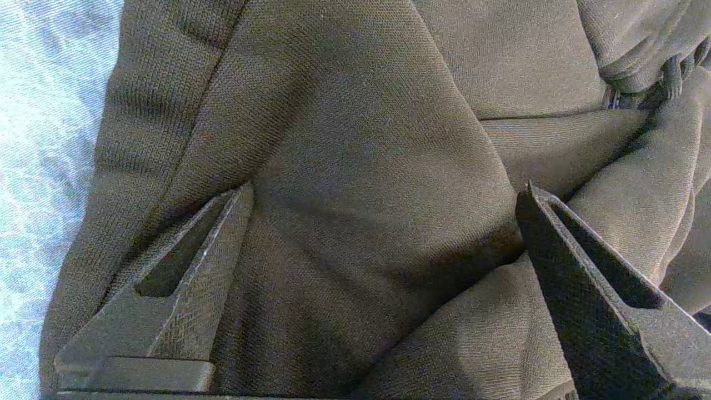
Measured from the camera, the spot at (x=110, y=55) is 0.098 m away.
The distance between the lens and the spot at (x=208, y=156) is 0.109 m.
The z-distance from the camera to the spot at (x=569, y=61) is 0.178 m.
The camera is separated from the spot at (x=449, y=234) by 0.133 m.
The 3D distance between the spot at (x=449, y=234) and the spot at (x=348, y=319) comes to 0.048 m.
